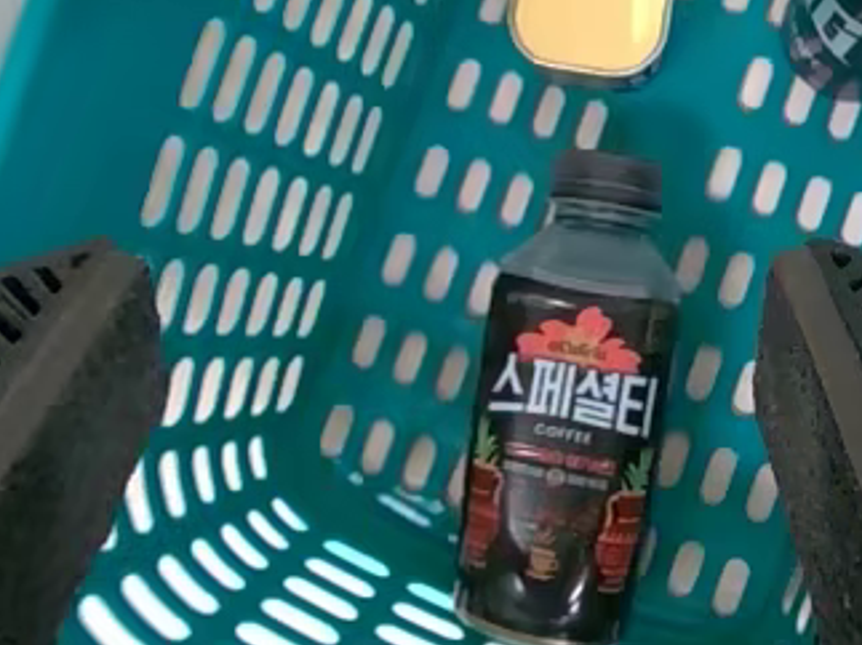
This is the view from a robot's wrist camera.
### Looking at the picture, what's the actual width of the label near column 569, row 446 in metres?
0.060

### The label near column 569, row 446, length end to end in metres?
0.111

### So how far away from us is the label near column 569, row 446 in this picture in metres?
0.334

